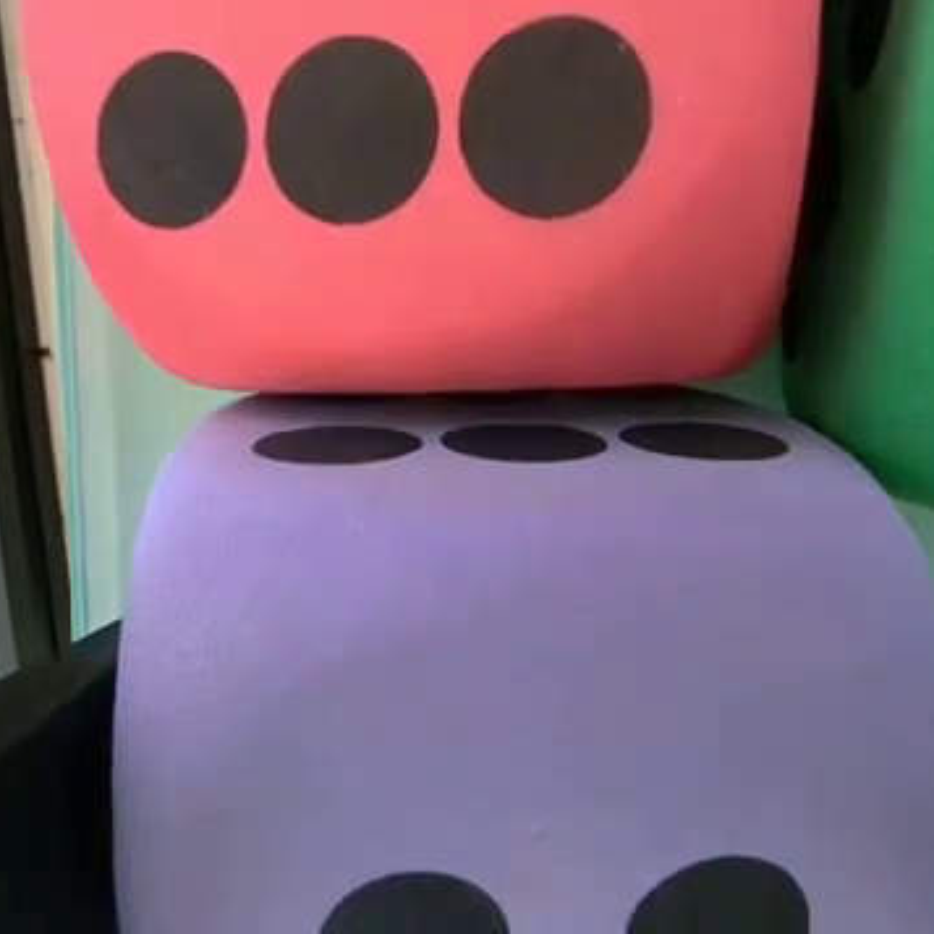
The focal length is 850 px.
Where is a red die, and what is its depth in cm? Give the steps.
Location: (414, 187)
Endpoints: (56, 192), (799, 192)
Apparent span = 799 − 56 = 743 px
Actual span ≈ 6.4 cm
Depth = focal length × actual span ÷ apparent span = 850 × 6.4 ÷ 743 = 7.3 cm
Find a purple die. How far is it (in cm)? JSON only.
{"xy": [545, 676], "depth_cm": 6.3}
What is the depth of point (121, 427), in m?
0.17
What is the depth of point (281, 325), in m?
0.08
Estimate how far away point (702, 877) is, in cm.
6.3
